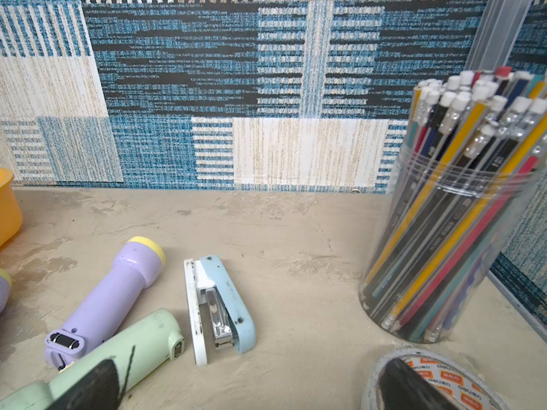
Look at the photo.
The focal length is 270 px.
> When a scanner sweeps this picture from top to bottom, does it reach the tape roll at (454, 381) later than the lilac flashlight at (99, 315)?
Yes.
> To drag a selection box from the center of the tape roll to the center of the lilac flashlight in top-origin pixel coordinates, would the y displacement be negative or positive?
Negative.
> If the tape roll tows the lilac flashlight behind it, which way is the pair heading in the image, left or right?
Right.
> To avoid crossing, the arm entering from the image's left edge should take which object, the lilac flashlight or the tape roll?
The lilac flashlight.
